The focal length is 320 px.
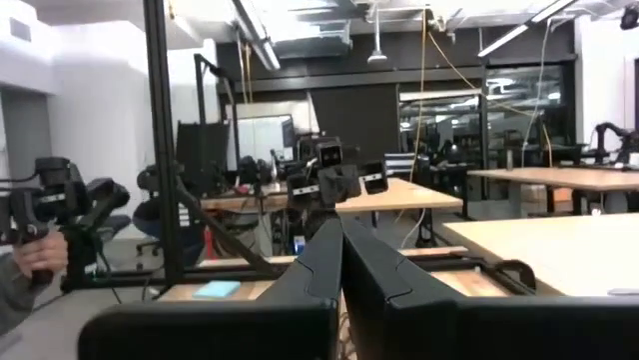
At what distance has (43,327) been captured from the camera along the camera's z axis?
590 millimetres

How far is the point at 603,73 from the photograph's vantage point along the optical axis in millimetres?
4117

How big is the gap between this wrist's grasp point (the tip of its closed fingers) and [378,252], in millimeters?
29

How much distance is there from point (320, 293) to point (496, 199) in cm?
490.2

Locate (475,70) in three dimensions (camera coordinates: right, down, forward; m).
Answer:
(2.095, -1.446, 4.317)

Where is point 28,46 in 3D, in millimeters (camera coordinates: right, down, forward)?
(-2965, -1354, 3301)

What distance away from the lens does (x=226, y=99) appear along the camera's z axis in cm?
372.3

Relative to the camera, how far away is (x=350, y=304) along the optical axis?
0.090m

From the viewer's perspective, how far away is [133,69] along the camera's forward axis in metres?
3.605

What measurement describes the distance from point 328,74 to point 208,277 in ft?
12.824

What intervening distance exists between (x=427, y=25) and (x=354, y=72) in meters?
1.093

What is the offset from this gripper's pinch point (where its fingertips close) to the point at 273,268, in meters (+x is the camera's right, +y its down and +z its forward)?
(-0.119, 0.194, 0.668)

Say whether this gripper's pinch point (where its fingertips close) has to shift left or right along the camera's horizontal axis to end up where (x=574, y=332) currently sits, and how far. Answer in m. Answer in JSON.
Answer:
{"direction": "right", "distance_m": 0.018}

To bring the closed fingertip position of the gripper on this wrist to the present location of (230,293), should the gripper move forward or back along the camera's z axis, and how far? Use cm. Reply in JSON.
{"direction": "forward", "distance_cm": 59.3}

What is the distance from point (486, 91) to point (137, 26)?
4341mm

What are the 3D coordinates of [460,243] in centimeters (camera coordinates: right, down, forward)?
(45.0, 20.3, 102.7)

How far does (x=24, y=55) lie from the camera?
327.1cm

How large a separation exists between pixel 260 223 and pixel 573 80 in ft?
15.009

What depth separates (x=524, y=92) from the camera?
4.297 metres

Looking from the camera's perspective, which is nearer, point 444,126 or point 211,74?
point 211,74

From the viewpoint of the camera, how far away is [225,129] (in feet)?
11.103

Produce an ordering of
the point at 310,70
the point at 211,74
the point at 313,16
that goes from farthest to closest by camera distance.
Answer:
the point at 310,70
the point at 313,16
the point at 211,74

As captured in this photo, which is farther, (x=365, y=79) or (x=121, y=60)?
(x=365, y=79)

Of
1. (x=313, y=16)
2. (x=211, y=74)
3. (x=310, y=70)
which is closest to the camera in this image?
(x=211, y=74)

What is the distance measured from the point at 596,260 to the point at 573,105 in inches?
182.43

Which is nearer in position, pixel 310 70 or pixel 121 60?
pixel 121 60

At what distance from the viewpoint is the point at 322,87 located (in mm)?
4323
